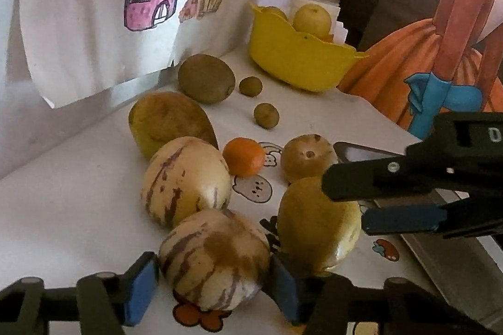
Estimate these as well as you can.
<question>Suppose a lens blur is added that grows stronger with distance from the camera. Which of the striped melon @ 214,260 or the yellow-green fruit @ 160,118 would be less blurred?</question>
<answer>the striped melon</answer>
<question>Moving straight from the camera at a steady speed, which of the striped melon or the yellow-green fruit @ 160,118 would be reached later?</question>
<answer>the yellow-green fruit</answer>
